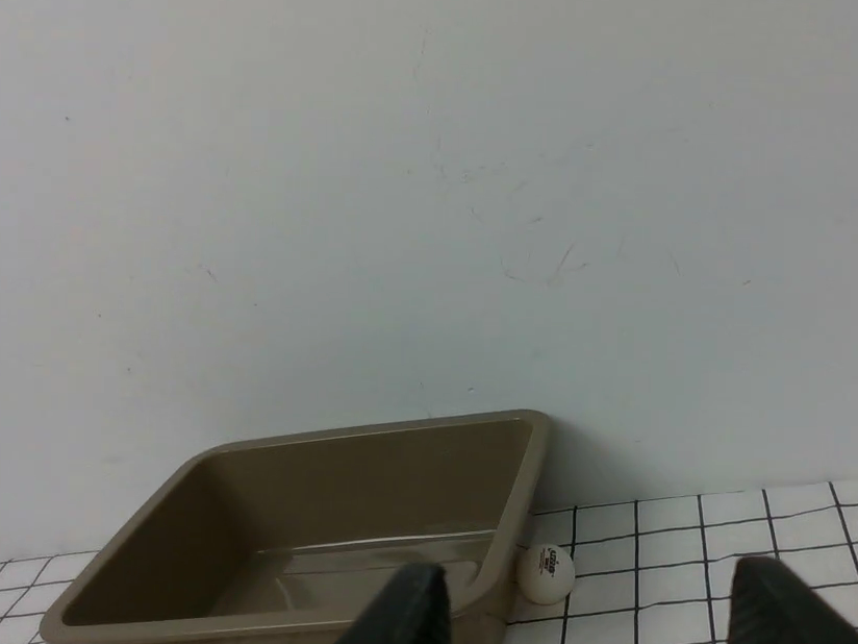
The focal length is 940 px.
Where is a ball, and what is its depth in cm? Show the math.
Location: (546, 569)
Opposite edges: (545, 545), (545, 603)
Size in pixels = 603 - 545 = 58 px
Physical size ≈ 3.9 cm
Depth = focal length * physical size / size in pixels = 940 * 3.9 / 58 = 63.2 cm
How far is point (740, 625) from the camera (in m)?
0.107
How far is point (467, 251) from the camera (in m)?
0.651
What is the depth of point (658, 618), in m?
0.612
